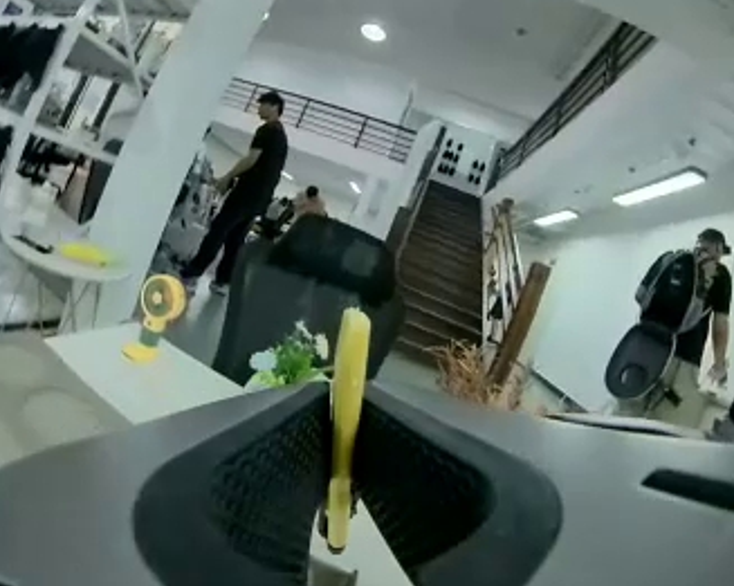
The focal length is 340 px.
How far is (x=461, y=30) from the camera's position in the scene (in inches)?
178.06

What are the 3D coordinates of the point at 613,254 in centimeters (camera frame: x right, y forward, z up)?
(307.7, 374.6, 34.5)

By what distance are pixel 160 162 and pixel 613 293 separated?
177.48 inches

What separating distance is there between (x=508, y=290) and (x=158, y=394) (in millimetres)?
3675

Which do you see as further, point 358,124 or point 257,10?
point 358,124

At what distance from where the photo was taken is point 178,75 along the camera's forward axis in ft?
3.759

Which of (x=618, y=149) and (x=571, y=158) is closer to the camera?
(x=618, y=149)

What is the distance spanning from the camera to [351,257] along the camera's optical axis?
930 millimetres

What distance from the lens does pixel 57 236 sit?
1005mm

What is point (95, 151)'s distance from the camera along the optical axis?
3.645ft

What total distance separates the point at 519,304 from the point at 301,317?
2.614 metres

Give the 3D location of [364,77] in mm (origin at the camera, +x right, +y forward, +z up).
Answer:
(-3, 5996, 4379)

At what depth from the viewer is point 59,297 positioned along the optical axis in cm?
138.0

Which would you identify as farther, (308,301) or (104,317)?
(104,317)

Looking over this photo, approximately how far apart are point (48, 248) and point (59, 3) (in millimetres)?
2022

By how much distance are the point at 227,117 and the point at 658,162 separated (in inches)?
262.39

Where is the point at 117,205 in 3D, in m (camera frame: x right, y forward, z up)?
(-1.085, 1.223, 0.336)

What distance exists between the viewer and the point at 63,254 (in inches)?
35.41

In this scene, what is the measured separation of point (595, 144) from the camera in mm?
2640

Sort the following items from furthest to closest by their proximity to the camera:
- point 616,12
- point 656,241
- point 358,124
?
1. point 358,124
2. point 656,241
3. point 616,12

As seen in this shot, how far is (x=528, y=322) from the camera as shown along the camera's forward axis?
2.988m

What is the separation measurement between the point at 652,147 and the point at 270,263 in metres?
3.378

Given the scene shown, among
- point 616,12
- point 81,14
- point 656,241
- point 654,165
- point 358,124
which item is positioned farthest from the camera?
point 358,124
